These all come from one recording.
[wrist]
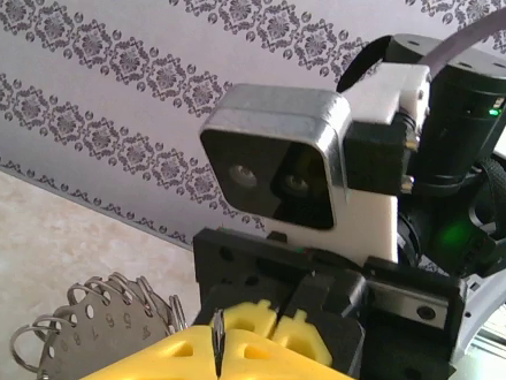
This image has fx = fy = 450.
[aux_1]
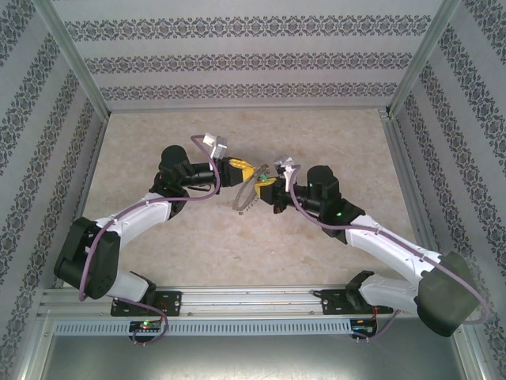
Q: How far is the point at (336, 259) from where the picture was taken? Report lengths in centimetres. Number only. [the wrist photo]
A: 17.8
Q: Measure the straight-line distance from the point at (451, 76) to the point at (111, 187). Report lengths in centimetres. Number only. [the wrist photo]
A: 63.1
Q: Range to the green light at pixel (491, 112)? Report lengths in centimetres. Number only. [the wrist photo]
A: 19.7
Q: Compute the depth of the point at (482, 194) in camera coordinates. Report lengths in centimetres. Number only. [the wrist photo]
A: 24.9
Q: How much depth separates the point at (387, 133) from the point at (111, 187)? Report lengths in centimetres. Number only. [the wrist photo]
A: 60.3
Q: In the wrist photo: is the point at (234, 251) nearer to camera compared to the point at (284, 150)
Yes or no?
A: No
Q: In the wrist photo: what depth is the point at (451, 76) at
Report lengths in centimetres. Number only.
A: 18.9
